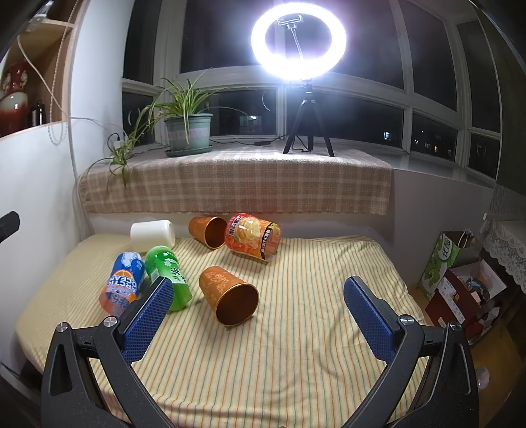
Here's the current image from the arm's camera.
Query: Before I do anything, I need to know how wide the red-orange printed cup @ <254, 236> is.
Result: About 7.3 cm
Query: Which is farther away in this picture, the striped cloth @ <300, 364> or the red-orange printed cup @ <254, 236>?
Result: The red-orange printed cup
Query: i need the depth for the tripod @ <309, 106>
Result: About 44.8 cm
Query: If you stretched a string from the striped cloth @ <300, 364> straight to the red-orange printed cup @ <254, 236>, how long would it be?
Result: About 23.7 cm
